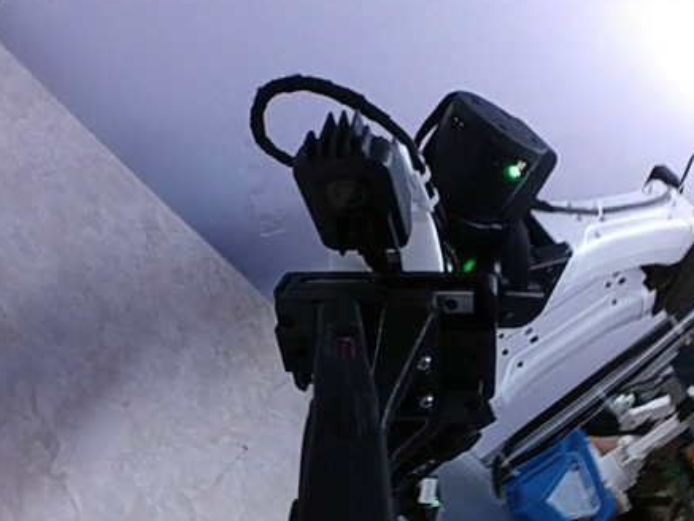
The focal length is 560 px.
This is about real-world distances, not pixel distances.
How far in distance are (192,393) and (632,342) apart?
606 mm

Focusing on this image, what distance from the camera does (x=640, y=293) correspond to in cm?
48.6

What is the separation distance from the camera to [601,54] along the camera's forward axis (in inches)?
23.86

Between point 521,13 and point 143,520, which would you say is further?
point 521,13

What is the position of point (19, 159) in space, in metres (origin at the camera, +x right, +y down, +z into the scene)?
(-0.311, -0.101, 0.470)

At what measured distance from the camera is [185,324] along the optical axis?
19.62 inches

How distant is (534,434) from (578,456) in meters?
0.17

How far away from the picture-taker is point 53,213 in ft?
1.50

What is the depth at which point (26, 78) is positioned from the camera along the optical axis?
57.8cm

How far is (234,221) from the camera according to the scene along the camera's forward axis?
0.72 m

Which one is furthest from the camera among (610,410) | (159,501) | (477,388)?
(610,410)

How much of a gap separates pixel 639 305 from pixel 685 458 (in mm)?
3873

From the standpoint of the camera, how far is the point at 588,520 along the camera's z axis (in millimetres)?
752

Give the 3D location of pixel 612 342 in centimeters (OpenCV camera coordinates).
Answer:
(37.5, 11.1, 72.7)

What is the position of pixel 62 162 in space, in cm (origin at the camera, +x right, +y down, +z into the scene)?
(-29.1, -10.4, 52.3)

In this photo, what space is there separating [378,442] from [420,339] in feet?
0.43

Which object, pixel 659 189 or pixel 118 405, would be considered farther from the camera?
pixel 659 189

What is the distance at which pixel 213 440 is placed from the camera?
0.42 m

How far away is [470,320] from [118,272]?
0.35 metres

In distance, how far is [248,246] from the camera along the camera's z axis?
73.0 centimetres

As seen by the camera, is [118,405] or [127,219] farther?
[127,219]

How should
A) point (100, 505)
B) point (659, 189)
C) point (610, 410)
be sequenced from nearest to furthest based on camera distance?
point (100, 505)
point (659, 189)
point (610, 410)

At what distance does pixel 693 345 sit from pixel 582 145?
334 millimetres
